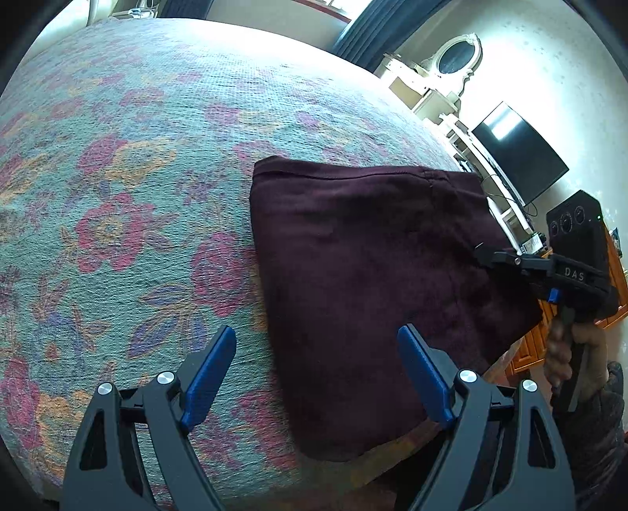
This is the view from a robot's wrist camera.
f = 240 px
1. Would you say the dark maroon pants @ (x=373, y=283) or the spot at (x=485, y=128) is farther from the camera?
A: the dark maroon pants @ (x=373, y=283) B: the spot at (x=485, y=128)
B
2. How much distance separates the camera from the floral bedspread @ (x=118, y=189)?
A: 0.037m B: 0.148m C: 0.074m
B
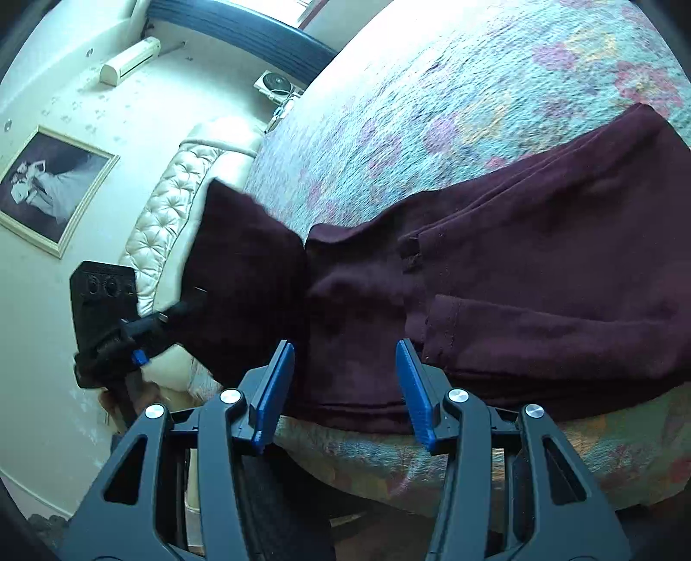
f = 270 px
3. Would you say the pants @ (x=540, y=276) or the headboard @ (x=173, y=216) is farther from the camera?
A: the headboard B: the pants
A
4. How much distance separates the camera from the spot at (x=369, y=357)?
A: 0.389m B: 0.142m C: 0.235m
C
